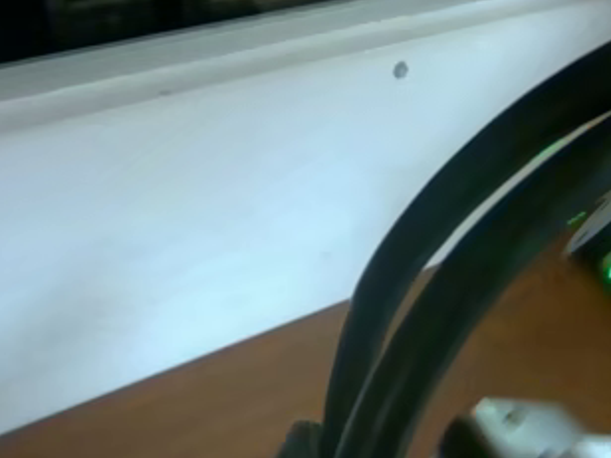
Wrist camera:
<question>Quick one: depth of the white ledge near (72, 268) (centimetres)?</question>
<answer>61.7 cm</answer>
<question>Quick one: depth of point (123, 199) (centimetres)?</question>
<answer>59.5 cm</answer>
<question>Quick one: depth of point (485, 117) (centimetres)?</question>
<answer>75.4 cm</answer>
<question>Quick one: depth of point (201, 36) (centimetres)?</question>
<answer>57.4 cm</answer>
